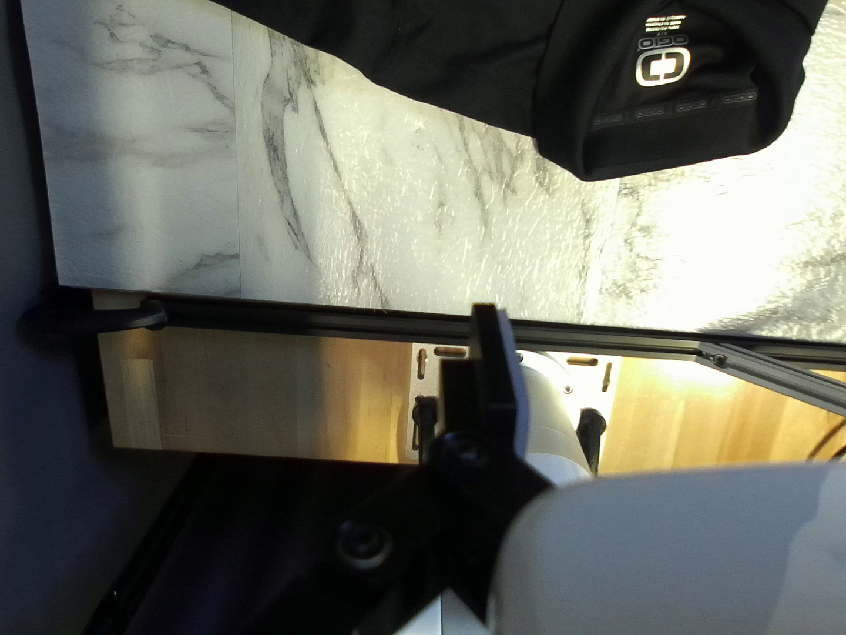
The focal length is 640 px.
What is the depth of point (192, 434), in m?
0.612
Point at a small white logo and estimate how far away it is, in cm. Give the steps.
Pixel: (663, 62)
Endpoints: (636, 70), (690, 63)
Span in the image = sqrt((690 - 636)^2 + (70 - 63)^2) = 54 px
Real span: about 4.0 cm
Distance = focal length * real span / span in the image = 640 * 4.0 / 54 = 47.4 cm
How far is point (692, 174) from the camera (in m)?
0.503
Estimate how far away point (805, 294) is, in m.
0.537
